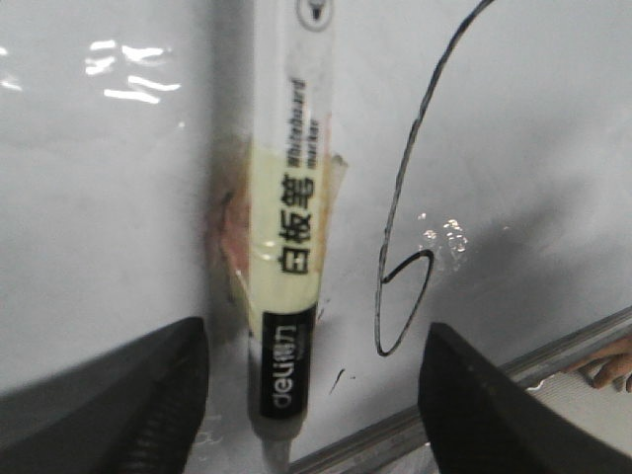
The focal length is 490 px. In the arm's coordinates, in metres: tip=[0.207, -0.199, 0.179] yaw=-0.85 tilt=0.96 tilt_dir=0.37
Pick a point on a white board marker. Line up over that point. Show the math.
White board marker: pixel (285, 246)
Spot straight below the gripper: (313, 356)
Error right in the picture ≈ -0.017 m
Error up in the picture ≈ 0.017 m
Picture right, in the arm's axes = (cos(yaw), sin(yaw)) = (cos(-0.85), sin(-0.85)) = (0.660, -0.751)
Picture up, in the arm's axes = (-sin(yaw), cos(yaw)) = (0.751, 0.660)
Move = error right × picture right + error up × picture up = -0.017 × (0.660, -0.751) + 0.017 × (0.751, 0.660) = (0.002, 0.024) m
Goal = tip + move = (0.207, -0.199) + (0.002, 0.024) = (0.209, -0.175) m
Distance to move = √(0.002² + 0.024²) = 0.024 m
Lined up already (within 0.02 m)? 0.024 ≥ 0.02, so no
